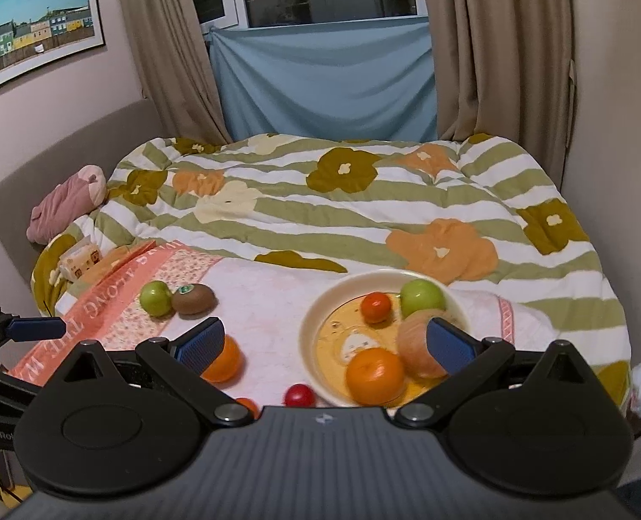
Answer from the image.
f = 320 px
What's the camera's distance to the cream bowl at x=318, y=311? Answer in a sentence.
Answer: Its depth is about 38.3 cm.
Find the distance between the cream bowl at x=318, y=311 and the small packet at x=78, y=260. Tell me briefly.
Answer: Just about 86.4 cm.
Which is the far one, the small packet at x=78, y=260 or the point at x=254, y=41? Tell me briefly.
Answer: The point at x=254, y=41.
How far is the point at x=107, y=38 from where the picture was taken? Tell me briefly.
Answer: About 107.2 cm.
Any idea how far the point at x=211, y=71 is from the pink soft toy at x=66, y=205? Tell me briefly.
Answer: Just about 98.1 cm.
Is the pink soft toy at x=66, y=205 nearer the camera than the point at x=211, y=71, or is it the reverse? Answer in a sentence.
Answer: That would be the pink soft toy at x=66, y=205.
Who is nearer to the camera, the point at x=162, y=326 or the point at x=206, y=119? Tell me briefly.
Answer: The point at x=162, y=326, I think.
